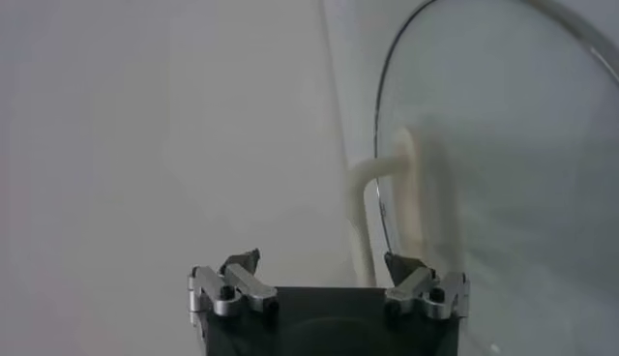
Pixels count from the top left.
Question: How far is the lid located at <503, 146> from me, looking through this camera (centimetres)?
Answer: roughly 15.4 cm

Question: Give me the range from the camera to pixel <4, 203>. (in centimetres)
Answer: roughly 50.4 cm

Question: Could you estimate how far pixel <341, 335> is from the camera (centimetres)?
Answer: roughly 13.0 cm

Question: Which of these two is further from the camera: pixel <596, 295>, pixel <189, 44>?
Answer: pixel <189, 44>

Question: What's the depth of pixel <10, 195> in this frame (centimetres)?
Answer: roughly 50.2 cm

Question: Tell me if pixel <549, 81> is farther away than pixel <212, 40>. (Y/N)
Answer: N

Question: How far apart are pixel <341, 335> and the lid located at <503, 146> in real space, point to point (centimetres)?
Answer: roughly 11.6 cm

